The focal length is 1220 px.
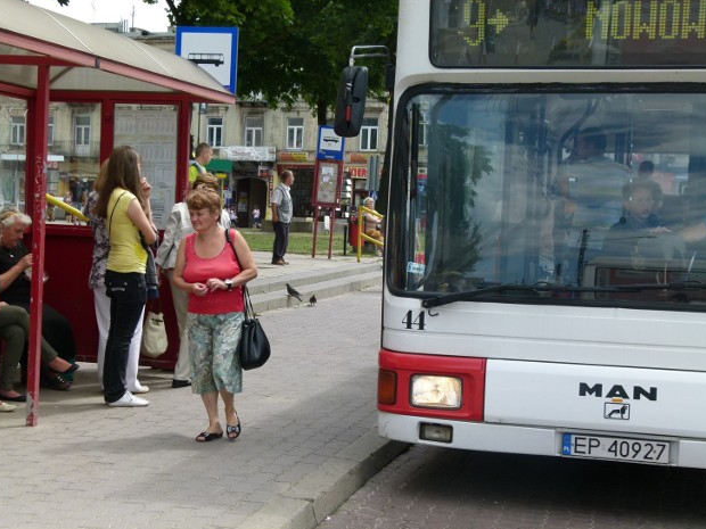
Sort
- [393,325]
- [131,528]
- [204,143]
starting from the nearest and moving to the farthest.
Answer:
[131,528], [393,325], [204,143]

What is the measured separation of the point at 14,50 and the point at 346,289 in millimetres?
13251

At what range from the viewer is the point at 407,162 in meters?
6.39

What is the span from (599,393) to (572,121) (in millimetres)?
1374

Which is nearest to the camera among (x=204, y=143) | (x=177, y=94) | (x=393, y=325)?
(x=393, y=325)

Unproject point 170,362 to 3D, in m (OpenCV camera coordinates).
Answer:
(-1.50, 0.81, 10.06)

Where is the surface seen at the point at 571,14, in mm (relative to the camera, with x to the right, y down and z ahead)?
(1105, -1269, 6185)

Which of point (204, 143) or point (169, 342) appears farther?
point (204, 143)

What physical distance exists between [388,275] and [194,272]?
5.09ft

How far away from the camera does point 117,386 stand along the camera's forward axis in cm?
847

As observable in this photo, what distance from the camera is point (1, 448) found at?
6.96 metres

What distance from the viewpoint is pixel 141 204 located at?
27.9 ft

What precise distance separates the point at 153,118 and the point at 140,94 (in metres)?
0.21

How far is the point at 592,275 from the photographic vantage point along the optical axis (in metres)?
6.11

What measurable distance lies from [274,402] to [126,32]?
2737 inches

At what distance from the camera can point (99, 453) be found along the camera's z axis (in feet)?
22.8

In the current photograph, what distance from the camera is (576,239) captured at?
6119 mm

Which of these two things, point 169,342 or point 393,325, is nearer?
point 393,325

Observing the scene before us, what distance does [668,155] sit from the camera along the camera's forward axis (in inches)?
237

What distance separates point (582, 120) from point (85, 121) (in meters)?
5.05

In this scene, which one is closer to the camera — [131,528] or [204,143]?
[131,528]

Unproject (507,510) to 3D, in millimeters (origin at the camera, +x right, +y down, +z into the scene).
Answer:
(814, 1297, 6441)

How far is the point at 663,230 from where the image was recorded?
6.06m
